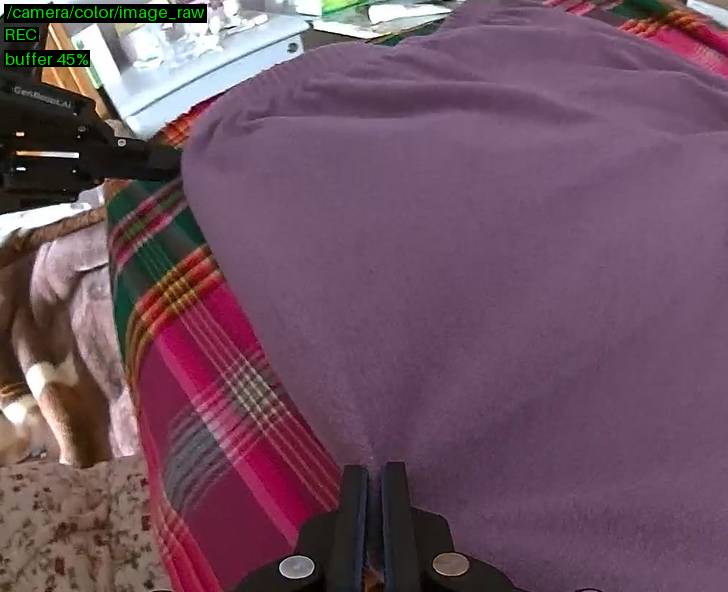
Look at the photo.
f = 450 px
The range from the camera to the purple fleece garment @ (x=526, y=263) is 14.6 centimeters.
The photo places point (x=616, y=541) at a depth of 9.0 centimeters.
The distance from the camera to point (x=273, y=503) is 12.5 centimeters.
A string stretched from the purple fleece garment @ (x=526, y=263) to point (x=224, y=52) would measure 86.3 centimeters.
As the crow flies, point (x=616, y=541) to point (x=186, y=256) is 20.6 centimeters.
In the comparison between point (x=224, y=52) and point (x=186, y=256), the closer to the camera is point (x=186, y=256).
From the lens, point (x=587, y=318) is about 13.1 centimeters away.
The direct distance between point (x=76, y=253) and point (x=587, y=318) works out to 70.4 centimeters.
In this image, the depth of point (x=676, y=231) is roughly 14.0 centimeters.
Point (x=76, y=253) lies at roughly 59.8 centimeters from the camera.
